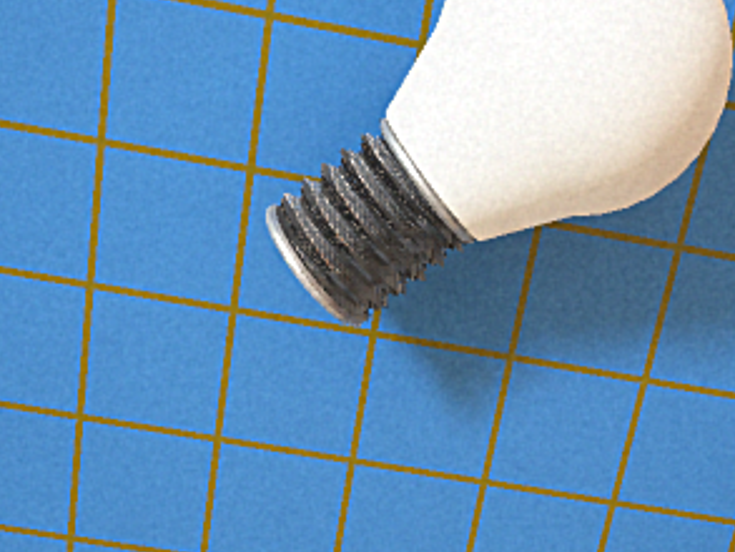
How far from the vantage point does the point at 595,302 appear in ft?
0.66

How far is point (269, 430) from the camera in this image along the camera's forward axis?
0.695 ft

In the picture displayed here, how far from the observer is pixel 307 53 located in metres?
0.19

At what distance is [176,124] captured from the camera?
19.9cm

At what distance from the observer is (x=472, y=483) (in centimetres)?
21.2
